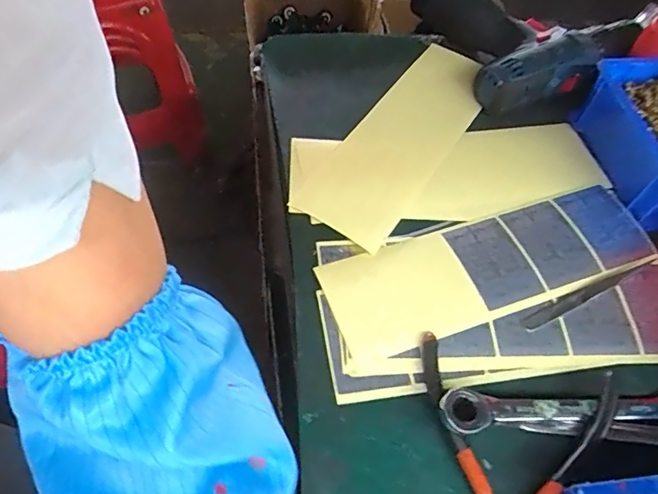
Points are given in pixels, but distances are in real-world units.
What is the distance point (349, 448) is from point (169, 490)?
0.164 m

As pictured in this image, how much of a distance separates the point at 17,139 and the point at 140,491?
14.0 centimetres

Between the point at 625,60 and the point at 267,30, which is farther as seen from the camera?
the point at 267,30

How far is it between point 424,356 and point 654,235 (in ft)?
0.783

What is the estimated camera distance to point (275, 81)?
49.6 centimetres

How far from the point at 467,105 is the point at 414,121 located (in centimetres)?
6.0

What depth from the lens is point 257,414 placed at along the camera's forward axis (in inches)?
8.82

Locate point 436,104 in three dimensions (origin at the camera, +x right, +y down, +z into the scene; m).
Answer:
(0.106, -0.142, 0.505)

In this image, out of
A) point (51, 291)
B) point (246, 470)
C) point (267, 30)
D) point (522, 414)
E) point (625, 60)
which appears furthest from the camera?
point (267, 30)

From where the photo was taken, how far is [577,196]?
449mm

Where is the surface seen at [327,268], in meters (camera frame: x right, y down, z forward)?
(-0.001, 0.017, 0.396)

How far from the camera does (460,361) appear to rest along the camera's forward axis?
0.367 metres

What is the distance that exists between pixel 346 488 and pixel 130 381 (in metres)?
0.184

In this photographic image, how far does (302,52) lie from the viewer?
0.534 m

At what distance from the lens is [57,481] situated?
0.684 feet

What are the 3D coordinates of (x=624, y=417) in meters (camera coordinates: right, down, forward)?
(0.198, 0.114, 0.351)

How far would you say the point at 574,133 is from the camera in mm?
492

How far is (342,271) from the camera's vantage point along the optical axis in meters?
0.395

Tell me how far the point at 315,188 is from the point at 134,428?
12.39 inches

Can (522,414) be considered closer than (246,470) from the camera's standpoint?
No

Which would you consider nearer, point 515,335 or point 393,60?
point 515,335

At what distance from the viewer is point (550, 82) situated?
48.6 centimetres

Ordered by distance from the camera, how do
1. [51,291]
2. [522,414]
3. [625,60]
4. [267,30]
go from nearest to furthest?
[51,291] → [522,414] → [625,60] → [267,30]
